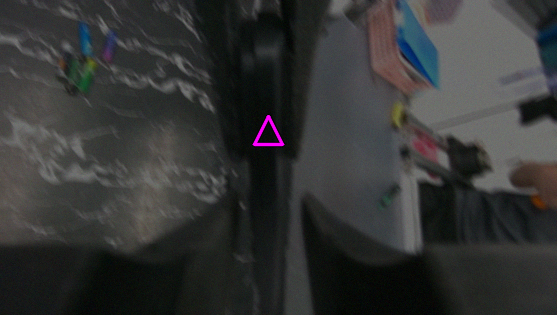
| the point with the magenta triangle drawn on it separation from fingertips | 7 cm. |
